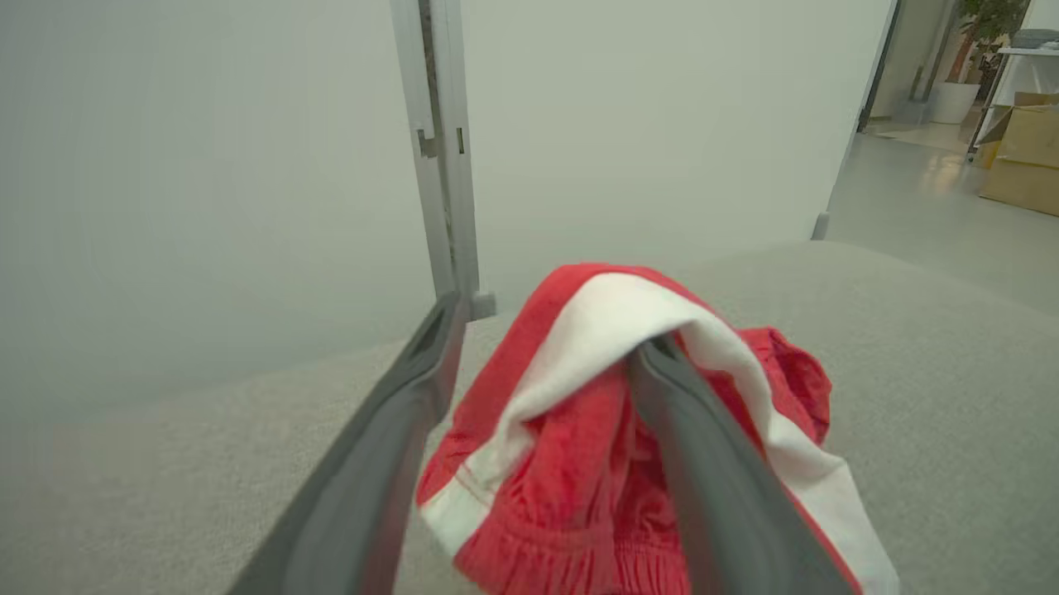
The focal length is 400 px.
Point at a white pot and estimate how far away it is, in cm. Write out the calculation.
Position in the image: (952, 102)
Opposite edges: (951, 124), (954, 82)
Apparent span = √((954 - 951)² + (124 - 82)²) = 42 px
Physical span ≈ 36.4 cm
Depth = focal length · physical span / apparent span = 400 · 36.4 / 42 = 346.7 cm
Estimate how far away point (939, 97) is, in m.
3.52
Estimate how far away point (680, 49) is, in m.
0.64
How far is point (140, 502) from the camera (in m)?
0.21
